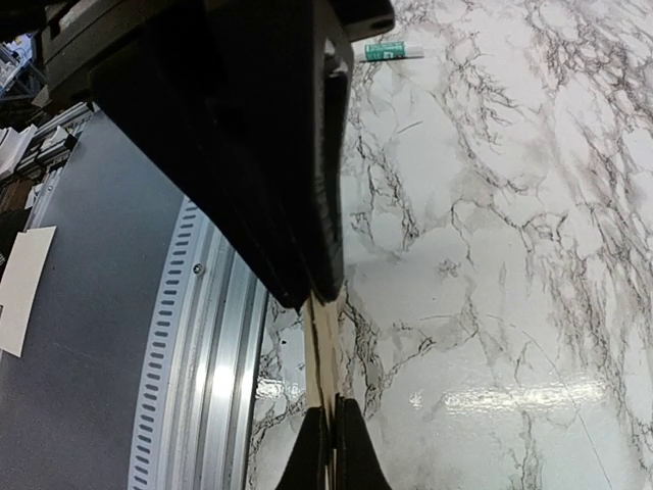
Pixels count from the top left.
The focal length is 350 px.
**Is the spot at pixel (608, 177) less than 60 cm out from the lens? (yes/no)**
yes

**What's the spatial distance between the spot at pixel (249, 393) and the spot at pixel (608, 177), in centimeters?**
about 36.2 cm

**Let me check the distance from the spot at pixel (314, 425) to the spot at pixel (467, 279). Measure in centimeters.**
about 20.1 cm

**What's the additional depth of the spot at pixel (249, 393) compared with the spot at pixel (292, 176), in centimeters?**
about 18.9 cm

